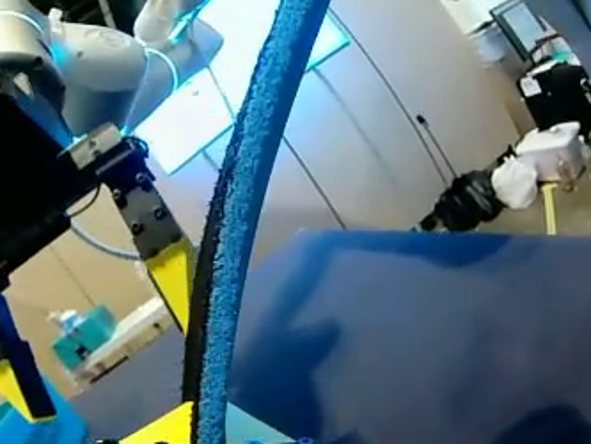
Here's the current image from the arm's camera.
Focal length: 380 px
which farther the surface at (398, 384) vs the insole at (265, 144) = The surface at (398, 384).
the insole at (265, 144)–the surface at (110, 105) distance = 12.2 inches.
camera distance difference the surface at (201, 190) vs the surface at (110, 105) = 70.3 inches.
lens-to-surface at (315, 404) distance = 12.7 inches.
